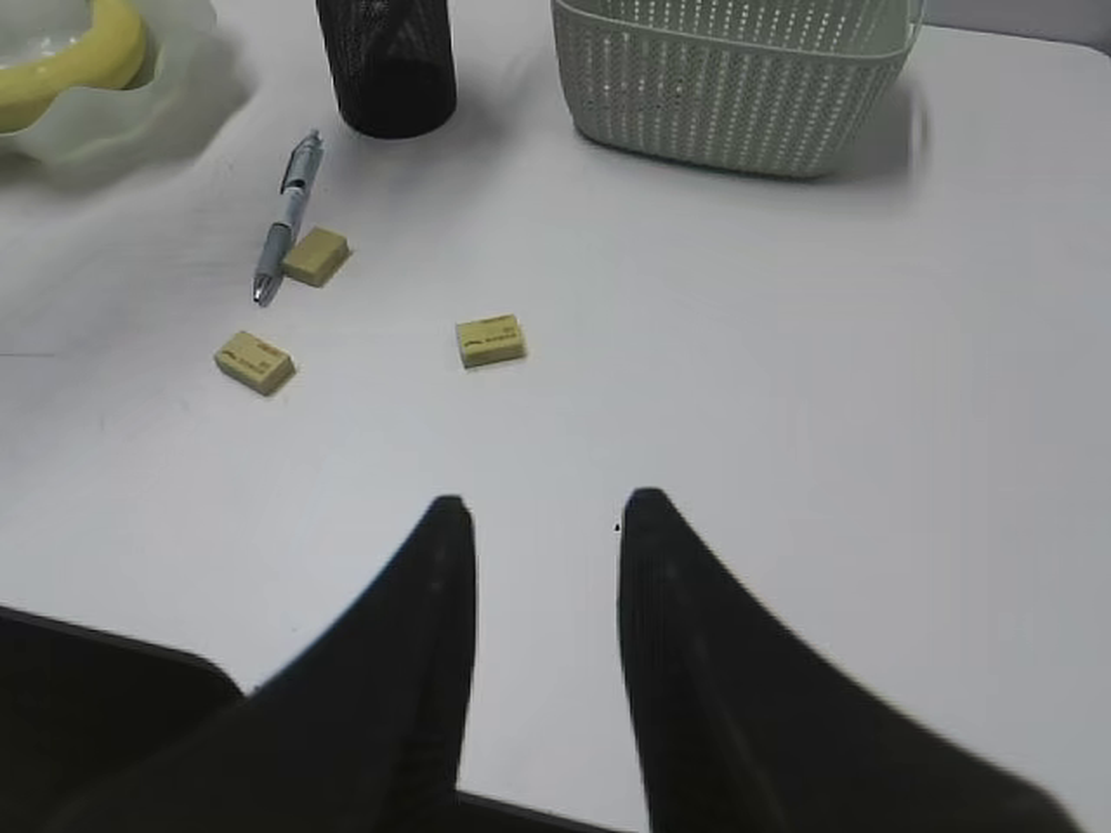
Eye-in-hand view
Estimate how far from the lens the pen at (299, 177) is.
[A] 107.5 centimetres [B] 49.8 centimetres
[B]
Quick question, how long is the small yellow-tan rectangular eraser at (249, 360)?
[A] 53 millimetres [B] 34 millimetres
[B]
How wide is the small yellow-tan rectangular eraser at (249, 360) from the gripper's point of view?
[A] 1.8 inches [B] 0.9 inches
[B]
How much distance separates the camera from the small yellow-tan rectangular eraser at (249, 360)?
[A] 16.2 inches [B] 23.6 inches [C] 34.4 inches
[A]
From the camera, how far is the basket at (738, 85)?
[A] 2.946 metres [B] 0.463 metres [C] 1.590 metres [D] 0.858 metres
[B]
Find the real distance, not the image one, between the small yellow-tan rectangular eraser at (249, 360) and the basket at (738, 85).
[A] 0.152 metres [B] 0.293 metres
[B]
